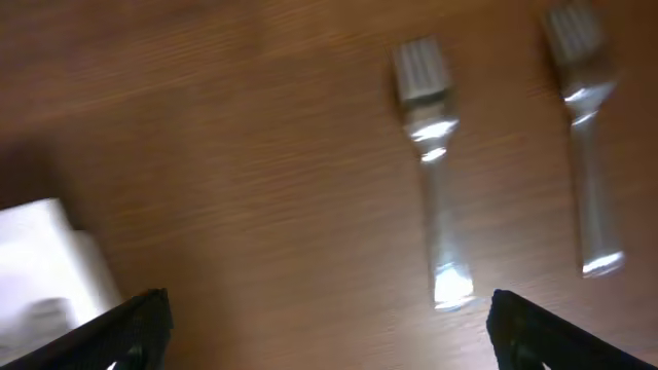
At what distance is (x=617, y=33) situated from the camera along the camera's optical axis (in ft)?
0.69

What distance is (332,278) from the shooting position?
9.34 inches

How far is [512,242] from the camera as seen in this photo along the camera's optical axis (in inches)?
9.22

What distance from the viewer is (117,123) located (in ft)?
0.71

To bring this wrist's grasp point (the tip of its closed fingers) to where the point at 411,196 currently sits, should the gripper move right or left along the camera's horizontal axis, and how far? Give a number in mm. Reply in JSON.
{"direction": "right", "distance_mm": 58}

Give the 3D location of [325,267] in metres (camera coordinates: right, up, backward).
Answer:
(0.000, -0.059, -0.236)

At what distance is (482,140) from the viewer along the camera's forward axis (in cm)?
22.1

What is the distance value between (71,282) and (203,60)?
14.9cm

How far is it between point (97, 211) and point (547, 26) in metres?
0.32

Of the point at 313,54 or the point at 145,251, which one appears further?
the point at 145,251

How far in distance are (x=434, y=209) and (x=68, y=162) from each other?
0.813 ft

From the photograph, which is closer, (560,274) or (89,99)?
(89,99)

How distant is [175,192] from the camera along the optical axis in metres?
0.22

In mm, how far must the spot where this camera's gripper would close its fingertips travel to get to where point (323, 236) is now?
137

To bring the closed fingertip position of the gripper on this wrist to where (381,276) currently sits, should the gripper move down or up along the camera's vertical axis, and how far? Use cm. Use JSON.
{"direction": "down", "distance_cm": 3.2}

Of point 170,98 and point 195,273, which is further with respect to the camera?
point 195,273

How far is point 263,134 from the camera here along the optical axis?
0.715 ft

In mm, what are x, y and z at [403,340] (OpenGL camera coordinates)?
(58, -117, -247)

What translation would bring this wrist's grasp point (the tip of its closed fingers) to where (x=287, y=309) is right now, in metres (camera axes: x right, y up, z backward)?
(-0.028, -0.057, -0.146)

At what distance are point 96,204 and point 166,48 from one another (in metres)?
0.11

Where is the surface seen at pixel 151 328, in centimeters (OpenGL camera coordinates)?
(-4.5, -3.7, -8.6)

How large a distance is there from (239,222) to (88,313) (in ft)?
0.32

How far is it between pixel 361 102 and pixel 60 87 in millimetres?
193

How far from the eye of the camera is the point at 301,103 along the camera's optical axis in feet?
0.70

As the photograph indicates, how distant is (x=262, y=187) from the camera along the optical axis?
8.84 inches
